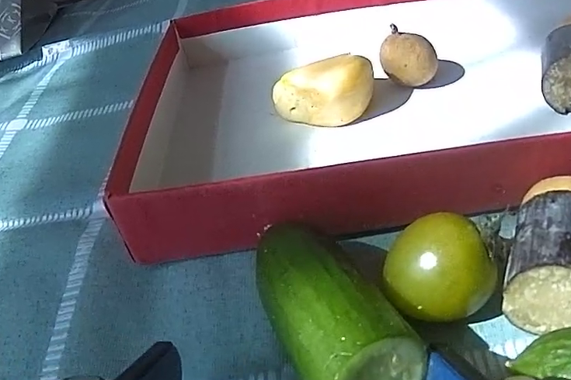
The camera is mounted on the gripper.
If a robot wrongly reported which side of the small round brown fruit at pixel (407,55) the barky cane stub is on, what did it report, left or right? Return JSON.
=> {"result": "left"}
To decrease the gap between the small round brown fruit at pixel (407,55) and the barky cane stub by moving only the small round brown fruit at pixel (407,55), do I sweep it left or right in the image? Return JSON.
=> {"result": "right"}
Is it correct to say that the small round brown fruit at pixel (407,55) sits farther from the camera than the barky cane stub? Return JSON.
=> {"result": "yes"}
